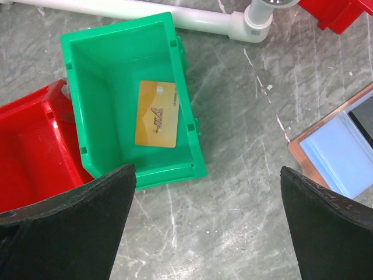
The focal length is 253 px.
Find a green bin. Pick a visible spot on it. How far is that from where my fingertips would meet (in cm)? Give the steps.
Where the fingertips would meet: at (207, 171), depth ~ 14.9 cm
Green bin: at (119, 26), depth ~ 25.8 cm
Forward = object depth - fingertip depth = 25.8 - 14.9 = 10.9 cm
Right of the fingertips ~ -9.5 cm
Down from the fingertips ~ -13.6 cm
Straight-line distance = sqrt(forward**2 + right**2 + down**2) = sqrt(10.9**2 + (-9.5)**2 + (-13.6)**2) = 19.8 cm
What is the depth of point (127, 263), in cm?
33.1
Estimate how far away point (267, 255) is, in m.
0.33
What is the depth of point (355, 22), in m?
0.34
